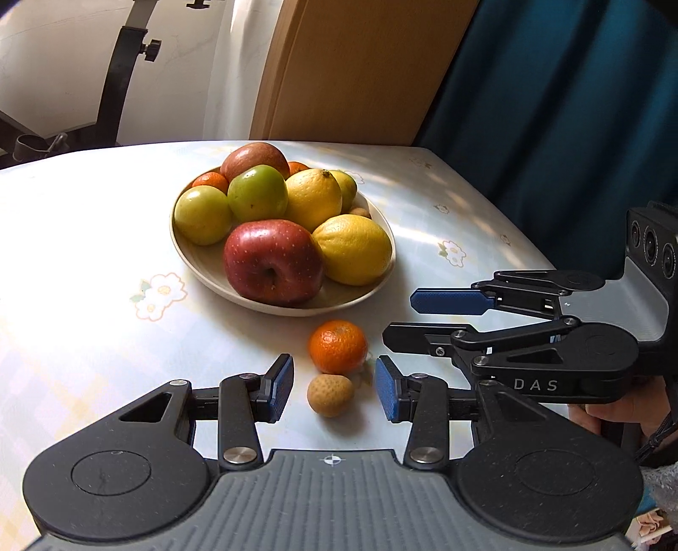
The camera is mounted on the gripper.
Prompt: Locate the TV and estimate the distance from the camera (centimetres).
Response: I can't answer that: there isn't a TV in the photo.

Prompt: Locate a beige plate and estimate the distance from the camera (centimetres).
Response: (270, 307), 19.7 centimetres

Prompt: How far from the camera would you say the blue curtain at pixel (551, 106) is?
Response: 39.3 centimetres.

Prompt: At which pixel can you see the loose mandarin, and how far away, in centimetres?
Response: (337, 346), 19.1 centimetres

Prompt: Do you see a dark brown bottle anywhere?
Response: No.

